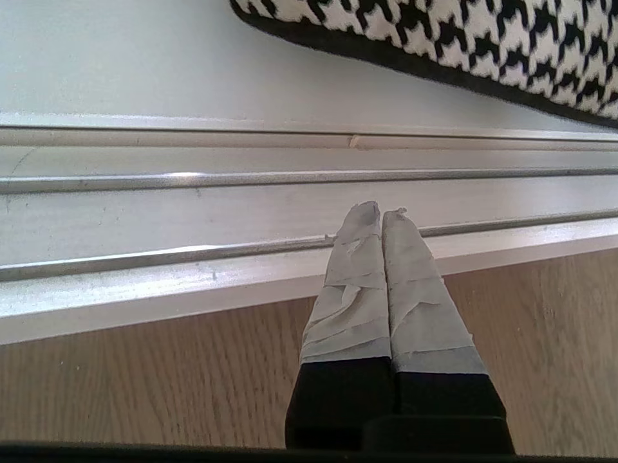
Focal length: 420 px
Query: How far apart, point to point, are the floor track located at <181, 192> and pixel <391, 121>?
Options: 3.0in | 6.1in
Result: 6.1in
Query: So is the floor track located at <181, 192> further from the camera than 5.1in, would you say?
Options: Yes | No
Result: Yes
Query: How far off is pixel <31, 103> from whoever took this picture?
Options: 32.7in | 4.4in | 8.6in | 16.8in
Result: 8.6in
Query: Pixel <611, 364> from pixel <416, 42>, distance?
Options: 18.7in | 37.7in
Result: 18.7in
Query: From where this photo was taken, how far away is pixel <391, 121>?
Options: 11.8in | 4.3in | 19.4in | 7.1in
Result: 11.8in
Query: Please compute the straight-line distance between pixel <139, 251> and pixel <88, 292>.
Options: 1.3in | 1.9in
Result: 1.3in
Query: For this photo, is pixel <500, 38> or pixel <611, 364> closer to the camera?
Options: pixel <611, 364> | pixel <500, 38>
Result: pixel <500, 38>
